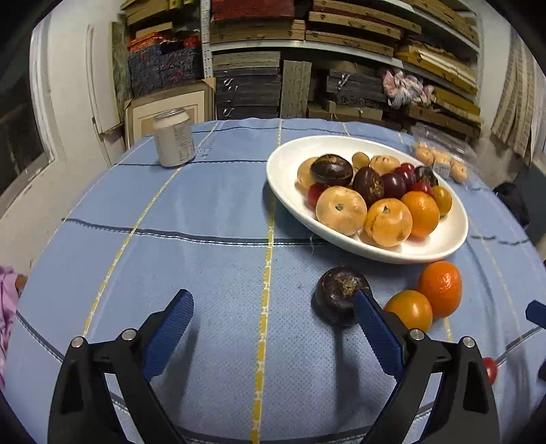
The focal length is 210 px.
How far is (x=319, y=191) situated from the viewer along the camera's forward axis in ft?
0.65

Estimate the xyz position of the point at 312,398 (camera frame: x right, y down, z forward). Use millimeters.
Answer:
(24, 104, 100)

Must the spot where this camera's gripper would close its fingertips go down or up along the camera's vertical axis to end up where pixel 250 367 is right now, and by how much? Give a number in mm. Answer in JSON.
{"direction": "down", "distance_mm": 53}

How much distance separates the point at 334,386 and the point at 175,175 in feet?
1.06

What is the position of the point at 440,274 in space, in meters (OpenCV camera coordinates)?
(0.122, 0.031, 0.116)

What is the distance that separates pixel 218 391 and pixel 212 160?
12.48 inches

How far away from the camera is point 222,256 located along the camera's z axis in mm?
180

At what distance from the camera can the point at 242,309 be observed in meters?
0.15

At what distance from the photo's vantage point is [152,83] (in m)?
0.96

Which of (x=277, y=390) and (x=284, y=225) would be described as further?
(x=284, y=225)

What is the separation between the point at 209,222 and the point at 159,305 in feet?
0.33

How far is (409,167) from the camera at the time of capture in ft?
0.81

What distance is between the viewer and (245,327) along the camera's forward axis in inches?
5.36

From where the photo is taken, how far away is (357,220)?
16.5 centimetres

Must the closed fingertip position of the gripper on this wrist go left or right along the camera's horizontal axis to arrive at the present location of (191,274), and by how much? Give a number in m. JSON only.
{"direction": "left", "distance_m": 0.070}

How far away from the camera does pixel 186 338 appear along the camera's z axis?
127 mm

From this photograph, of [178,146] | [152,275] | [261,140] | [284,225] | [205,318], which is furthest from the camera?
[261,140]

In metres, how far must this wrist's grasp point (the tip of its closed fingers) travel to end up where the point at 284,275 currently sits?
0.04

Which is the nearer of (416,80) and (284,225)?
(284,225)

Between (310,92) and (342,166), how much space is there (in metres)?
1.37

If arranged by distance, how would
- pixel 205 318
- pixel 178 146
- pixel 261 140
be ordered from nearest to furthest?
pixel 205 318 < pixel 178 146 < pixel 261 140

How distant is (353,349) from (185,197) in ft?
0.79

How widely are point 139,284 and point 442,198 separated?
0.34m

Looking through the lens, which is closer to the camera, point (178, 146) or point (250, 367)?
point (250, 367)

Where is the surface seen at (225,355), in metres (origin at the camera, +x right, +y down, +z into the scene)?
(-0.033, 0.082, 0.121)

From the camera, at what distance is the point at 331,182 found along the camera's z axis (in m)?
0.18

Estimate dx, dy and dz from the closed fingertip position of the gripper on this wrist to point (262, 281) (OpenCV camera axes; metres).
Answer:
(-0.009, 0.004, 0.033)
